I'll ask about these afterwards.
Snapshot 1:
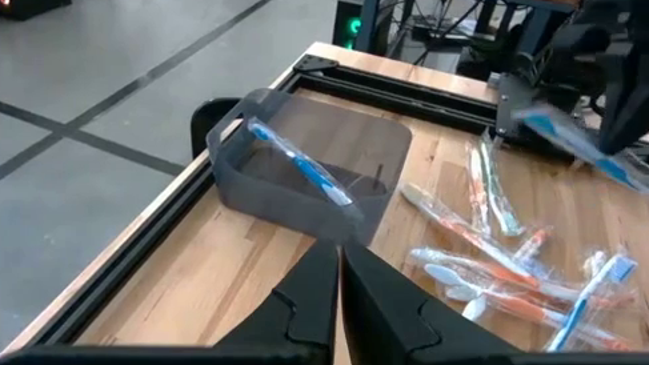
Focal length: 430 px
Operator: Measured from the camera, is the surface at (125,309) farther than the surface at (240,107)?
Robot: no
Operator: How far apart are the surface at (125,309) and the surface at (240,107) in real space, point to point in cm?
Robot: about 25.3 centimetres
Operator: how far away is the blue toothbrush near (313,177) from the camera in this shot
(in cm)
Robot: about 48.8 centimetres
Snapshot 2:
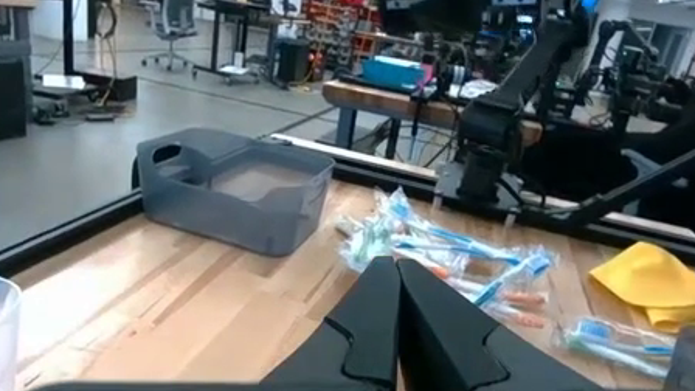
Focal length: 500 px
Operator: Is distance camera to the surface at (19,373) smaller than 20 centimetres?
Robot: no
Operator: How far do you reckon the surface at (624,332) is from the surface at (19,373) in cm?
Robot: about 50.8 centimetres
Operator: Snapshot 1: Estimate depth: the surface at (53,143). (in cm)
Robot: about 190.4 centimetres
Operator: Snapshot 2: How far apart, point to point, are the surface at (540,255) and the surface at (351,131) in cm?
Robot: about 146.2 centimetres
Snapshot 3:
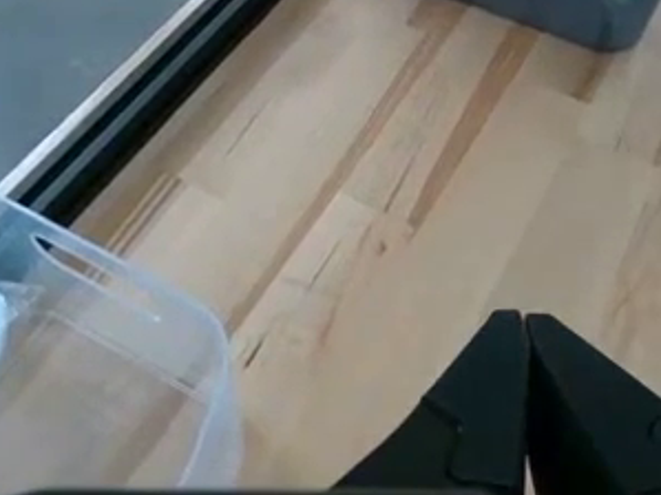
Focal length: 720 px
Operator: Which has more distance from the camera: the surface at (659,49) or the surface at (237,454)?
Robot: the surface at (659,49)
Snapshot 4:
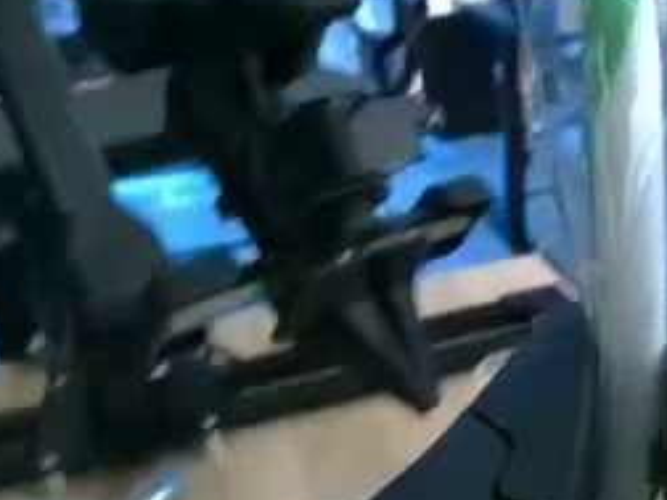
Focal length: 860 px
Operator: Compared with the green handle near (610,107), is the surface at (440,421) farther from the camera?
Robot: yes
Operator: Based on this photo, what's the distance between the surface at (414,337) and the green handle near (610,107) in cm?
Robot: about 33.2 centimetres
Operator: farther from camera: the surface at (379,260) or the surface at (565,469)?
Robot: the surface at (379,260)
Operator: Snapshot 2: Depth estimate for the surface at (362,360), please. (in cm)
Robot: about 6.4 centimetres
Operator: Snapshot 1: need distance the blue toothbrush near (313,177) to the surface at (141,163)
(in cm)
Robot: about 159.2 centimetres
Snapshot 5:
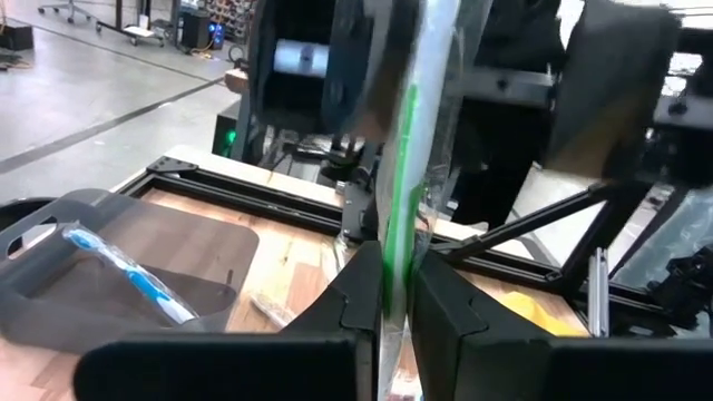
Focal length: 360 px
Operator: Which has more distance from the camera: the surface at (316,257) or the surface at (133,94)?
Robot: the surface at (133,94)
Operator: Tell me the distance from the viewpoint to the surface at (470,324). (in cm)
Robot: about 6.2 centimetres
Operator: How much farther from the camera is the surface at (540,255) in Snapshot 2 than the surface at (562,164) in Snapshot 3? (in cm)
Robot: 15.5 centimetres
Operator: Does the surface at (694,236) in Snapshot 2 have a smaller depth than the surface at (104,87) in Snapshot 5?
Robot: yes
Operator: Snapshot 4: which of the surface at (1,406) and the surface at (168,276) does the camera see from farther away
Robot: the surface at (1,406)
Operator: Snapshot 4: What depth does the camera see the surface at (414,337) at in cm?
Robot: about 40.5 centimetres
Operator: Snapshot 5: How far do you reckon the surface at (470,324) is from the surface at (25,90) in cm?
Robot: about 388.1 centimetres
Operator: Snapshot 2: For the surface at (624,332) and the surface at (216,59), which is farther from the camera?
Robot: the surface at (216,59)
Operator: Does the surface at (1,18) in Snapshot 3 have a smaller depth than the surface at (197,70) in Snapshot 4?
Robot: no
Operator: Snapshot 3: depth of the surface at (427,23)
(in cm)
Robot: about 40.0 centimetres
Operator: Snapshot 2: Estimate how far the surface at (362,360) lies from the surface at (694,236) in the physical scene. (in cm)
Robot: about 89.4 centimetres
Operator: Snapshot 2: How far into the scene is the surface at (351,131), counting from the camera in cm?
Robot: about 191.9 centimetres
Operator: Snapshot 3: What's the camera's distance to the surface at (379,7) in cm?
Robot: about 40.8 centimetres
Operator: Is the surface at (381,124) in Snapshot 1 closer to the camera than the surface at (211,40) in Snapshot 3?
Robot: no
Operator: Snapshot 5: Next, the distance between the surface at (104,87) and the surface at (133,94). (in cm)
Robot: about 23.8 centimetres
